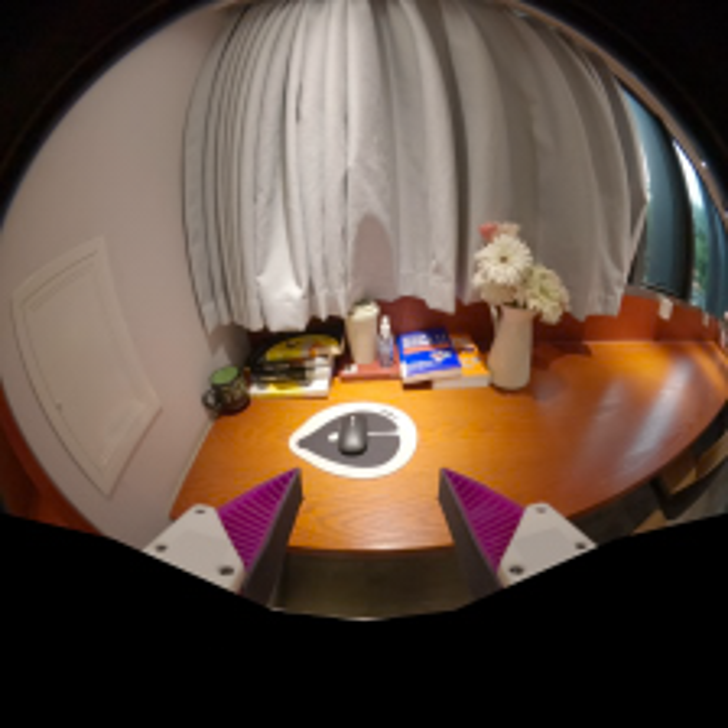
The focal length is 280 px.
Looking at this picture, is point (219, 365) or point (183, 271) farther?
point (219, 365)

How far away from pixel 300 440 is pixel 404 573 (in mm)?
843

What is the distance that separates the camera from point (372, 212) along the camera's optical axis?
1.785 ft

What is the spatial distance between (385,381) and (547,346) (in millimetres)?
574

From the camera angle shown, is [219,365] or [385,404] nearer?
[385,404]

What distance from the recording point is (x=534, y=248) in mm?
659

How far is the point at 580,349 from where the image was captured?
0.774m

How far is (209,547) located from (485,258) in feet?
1.932

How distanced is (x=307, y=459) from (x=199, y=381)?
1.085 ft

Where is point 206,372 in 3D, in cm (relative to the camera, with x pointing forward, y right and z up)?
(64.0, -40.0, -2.3)

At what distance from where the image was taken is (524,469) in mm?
454

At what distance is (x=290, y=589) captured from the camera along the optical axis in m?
0.875

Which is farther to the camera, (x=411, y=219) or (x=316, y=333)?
(x=316, y=333)

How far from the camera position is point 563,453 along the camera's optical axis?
462 mm

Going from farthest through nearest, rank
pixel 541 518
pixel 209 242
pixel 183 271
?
pixel 209 242
pixel 183 271
pixel 541 518

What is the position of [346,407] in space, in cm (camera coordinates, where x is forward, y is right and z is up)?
(66.0, -4.3, -10.5)

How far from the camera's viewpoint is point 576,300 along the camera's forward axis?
23.12 inches

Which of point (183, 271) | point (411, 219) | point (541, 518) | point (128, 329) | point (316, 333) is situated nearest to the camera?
point (541, 518)

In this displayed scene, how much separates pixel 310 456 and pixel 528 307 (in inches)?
21.07

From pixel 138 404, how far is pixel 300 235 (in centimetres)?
45.7

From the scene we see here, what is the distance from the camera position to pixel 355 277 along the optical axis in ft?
2.062

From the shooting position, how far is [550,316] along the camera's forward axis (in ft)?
1.571

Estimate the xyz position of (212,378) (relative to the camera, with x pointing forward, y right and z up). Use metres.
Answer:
(0.634, -0.376, -0.038)
